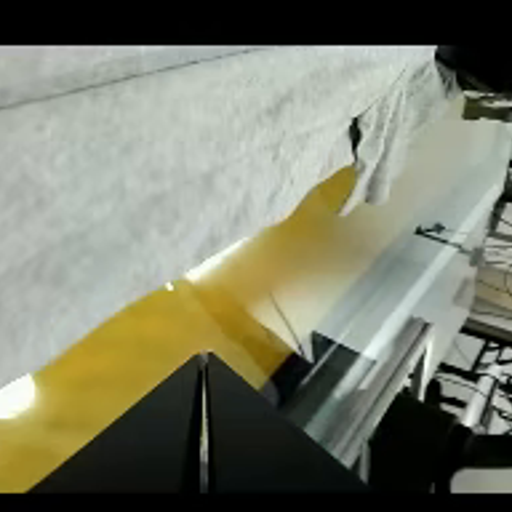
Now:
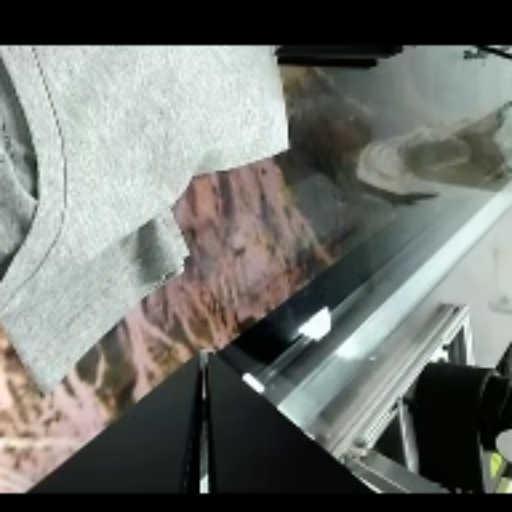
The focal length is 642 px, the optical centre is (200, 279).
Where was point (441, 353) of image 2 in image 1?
[405, 381]
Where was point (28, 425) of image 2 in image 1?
out of view
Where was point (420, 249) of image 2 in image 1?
[408, 278]
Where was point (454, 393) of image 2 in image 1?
[414, 438]
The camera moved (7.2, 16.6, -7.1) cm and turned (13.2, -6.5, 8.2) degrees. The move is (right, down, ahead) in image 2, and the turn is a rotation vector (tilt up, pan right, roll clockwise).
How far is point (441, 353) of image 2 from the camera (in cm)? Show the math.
In image 1: (405, 381)
Lens distortion: small
Corrected for the turn = (405, 381) rotated by (-13.2, 6.5, -8.2) degrees = (530, 509)
Disparity in y = 509 − 353 = 156 px
Pixels from centre = 509 − 279 = 230 px
Depth = (focal length × move down − pixels from centre × move ahead) ÷ disparity = (642 × 16.6 − 230 × (-7.1)) ÷ 156 = (10657.2 − (-1633)) ÷ 156 = 12290.2 ÷ 156 = 78.8 cm
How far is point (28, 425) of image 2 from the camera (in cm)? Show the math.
In image 1: out of view, so can't triangulate
Depth by eye ≈ 36.4 cm
